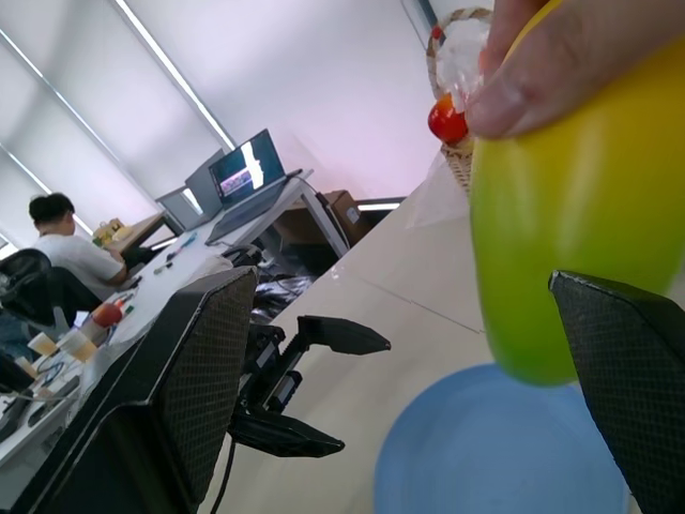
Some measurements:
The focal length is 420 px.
Find the depth of point (x=334, y=386).
Answer: 20.1 in
Which sits in front relative to the camera, point (x=569, y=479) or point (x=455, y=439)?
Answer: point (x=569, y=479)
Estimate depth: point (x=641, y=20).
Answer: 3.3 in
whether point (x=664, y=272) is farther from the viewer than point (x=469, y=416)
Answer: no
What distance separates point (x=369, y=397) from the camera?
Answer: 18.1 in
Find the distance between point (x=455, y=439) and point (x=569, y=479).
Answer: 3.7 in
